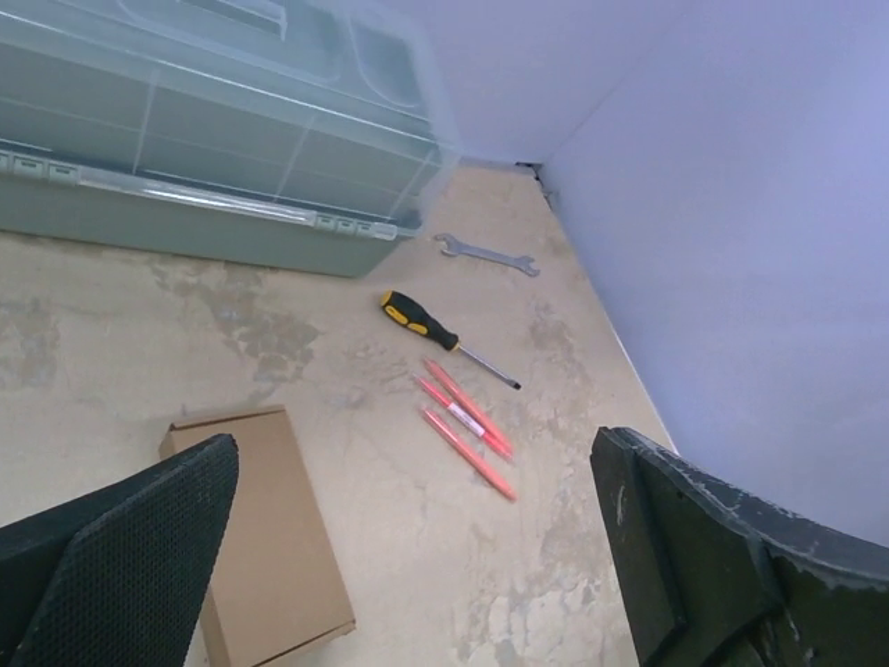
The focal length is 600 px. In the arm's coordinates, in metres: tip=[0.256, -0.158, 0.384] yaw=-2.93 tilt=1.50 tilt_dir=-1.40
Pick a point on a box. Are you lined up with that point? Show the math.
Box: pixel (277, 607)
Where the gripper would land if lowered straight down: (158, 654)
Error right in the picture ≈ 0.062 m
Error up in the picture ≈ 0.028 m
Picture right, in the arm's axes = (cos(yaw), sin(yaw)) = (cos(-2.93), sin(-2.93)) = (-0.978, -0.210)
Picture up, in the arm's axes = (-sin(yaw), cos(yaw)) = (0.210, -0.978)
Move = error right * picture right + error up * picture up = 0.062 * (-0.978, -0.210) + 0.028 * (0.210, -0.978) = (-0.055, -0.040) m
New position = tip + move = (0.256, -0.158) + (-0.055, -0.040) = (0.201, -0.198) m
Distance to move = sqrt((-0.055)^2 + (-0.040)^2) = 0.068 m
Lined up (within 0.02 m)? 0.068 >= 0.02, so no
